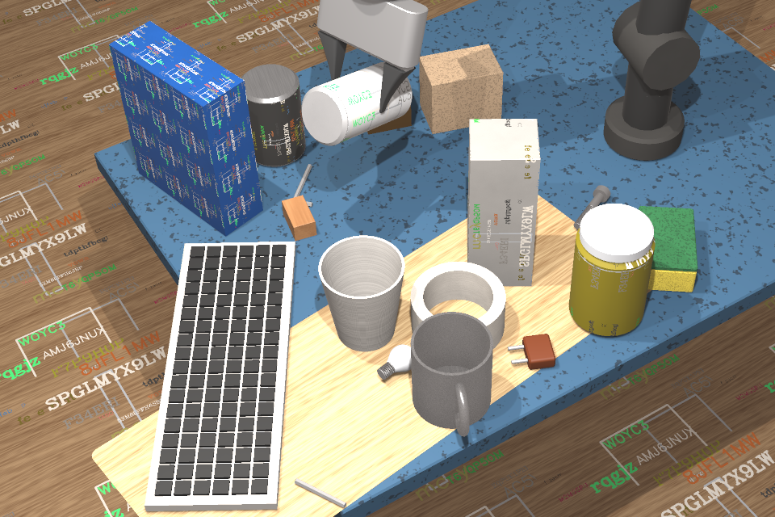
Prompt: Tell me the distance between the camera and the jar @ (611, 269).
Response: 1.32 m

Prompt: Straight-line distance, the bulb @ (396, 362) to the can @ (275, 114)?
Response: 0.37 m

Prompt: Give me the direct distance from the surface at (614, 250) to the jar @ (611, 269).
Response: 0.02 m

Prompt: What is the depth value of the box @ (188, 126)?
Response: 1.44 m

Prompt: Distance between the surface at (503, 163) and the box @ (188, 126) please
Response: 0.36 m

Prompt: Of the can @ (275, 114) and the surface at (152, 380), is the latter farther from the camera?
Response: Yes

